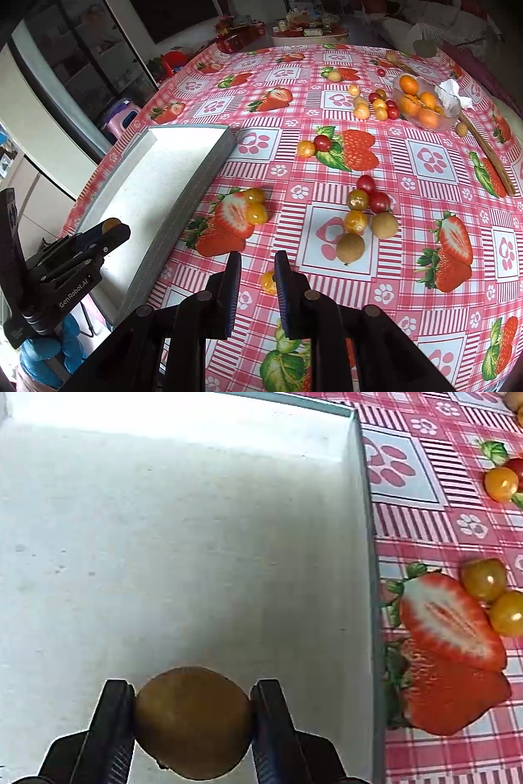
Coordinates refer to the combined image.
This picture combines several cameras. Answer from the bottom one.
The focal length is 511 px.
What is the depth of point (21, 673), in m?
0.181
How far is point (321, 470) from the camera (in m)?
0.269
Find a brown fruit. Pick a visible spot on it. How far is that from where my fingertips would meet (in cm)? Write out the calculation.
Where the fingertips would meet: at (191, 697), depth ≈ 13.1 cm
Brown fruit: at (194, 723), depth ≈ 10.7 cm
Ahead = object depth - fingertip depth = 10.7 - 13.1 = -2.4 cm
Right of the fingertips ≈ 0.1 cm
Down from the fingertips ≈ 0.0 cm
Distance = √(ahead² + right² + down²) = √((-2.4)² + 0.1² + 0.0²) = 2.4 cm
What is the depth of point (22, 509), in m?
0.238
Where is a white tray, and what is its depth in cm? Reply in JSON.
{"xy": [360, 512], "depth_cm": 21.2}
